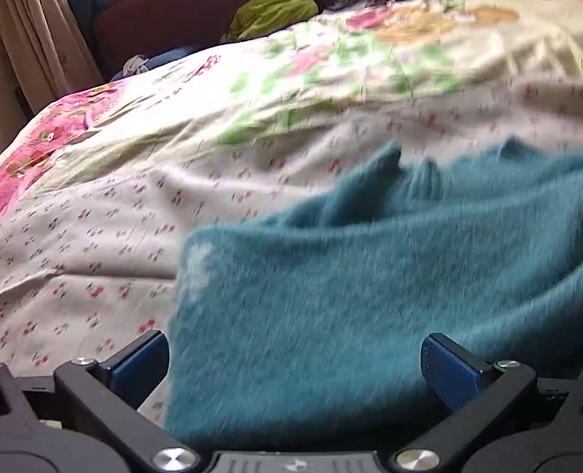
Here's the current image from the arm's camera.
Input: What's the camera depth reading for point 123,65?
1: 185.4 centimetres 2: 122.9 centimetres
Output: 1: 185.4 centimetres
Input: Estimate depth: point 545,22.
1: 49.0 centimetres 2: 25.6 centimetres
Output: 1: 49.0 centimetres
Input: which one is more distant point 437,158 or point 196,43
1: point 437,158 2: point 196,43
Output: 2: point 196,43
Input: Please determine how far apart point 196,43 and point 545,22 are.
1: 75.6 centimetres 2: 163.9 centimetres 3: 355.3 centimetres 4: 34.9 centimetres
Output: 2: 163.9 centimetres
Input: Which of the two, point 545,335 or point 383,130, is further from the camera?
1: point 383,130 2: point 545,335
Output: 1: point 383,130
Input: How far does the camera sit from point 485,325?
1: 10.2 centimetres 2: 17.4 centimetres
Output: 2: 17.4 centimetres
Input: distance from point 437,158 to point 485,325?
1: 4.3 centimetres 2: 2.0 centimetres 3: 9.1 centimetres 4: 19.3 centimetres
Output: 4: 19.3 centimetres
